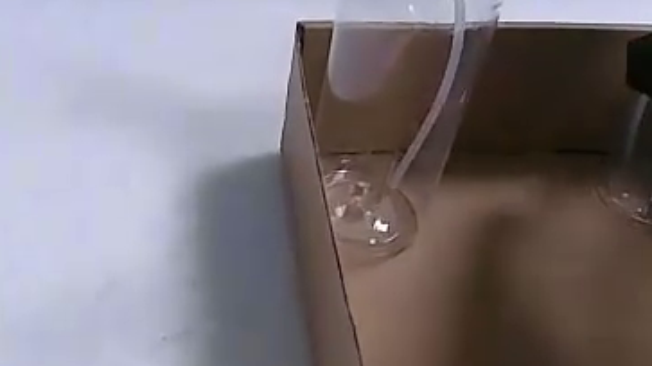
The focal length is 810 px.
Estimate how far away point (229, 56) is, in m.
0.342
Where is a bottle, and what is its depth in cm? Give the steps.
Pixel: (419, 4)
Endpoints: (335, 30), (483, 58)
Size in the image = √((483 - 335)² + (58 - 30)²) = 151 px
True size ≈ 4.1 cm
Depth = focal length × true size / size in the image = 810 × 4.1 / 151 = 22.0 cm
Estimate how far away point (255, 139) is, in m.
0.308
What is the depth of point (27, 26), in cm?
35.2
